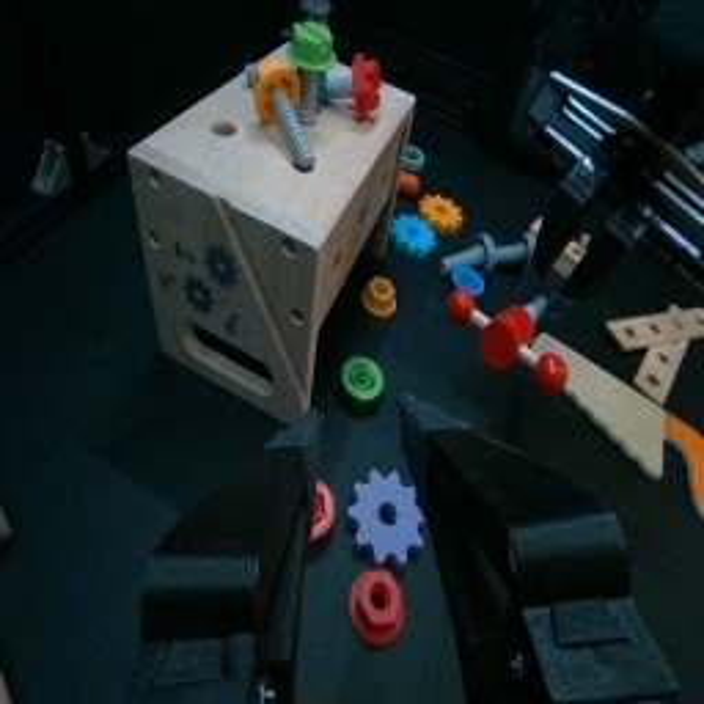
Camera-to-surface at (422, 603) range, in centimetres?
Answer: Roughly 24 cm from the viewpoint.
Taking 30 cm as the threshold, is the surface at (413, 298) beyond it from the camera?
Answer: yes
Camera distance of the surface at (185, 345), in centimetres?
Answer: That's 29 cm.
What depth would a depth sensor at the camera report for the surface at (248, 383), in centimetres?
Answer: 29 cm from the camera.
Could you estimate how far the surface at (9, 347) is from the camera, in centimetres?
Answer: Maybe 29 cm.
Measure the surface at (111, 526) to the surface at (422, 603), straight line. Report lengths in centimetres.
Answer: Around 18 cm.
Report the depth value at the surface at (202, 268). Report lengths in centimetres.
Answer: About 25 cm from the camera.
